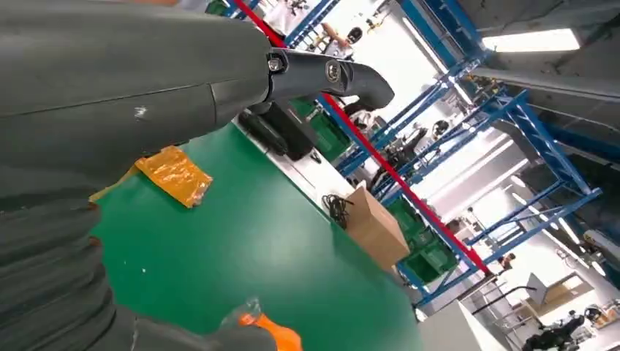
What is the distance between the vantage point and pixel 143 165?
0.488m
